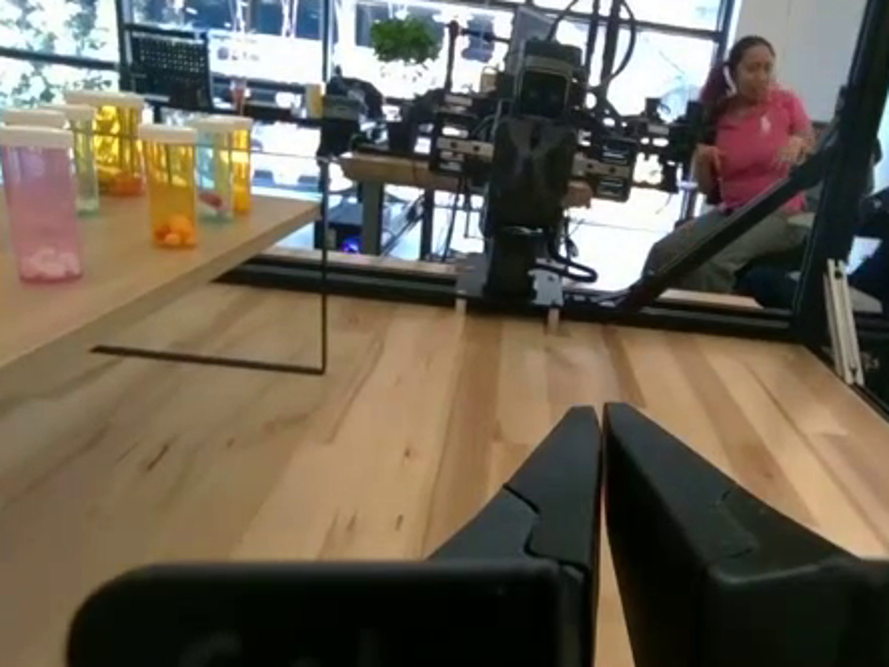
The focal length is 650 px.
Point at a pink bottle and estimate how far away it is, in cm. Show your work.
Pixel: (39, 183)
Opposite edges: (31, 126), (44, 284)
Apparent size = sqrt((44 - 31)^2 + (284 - 126)^2) = 159 px
True size ≈ 6.5 cm
Depth = focal length * true size / apparent size = 650 * 6.5 / 159 = 26.6 cm
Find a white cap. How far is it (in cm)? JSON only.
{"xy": [43, 137], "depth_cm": 25.4}
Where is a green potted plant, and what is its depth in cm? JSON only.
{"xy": [403, 41], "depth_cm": 214.3}
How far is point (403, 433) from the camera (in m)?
0.482
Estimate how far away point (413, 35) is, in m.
2.137
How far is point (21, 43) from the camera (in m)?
3.728
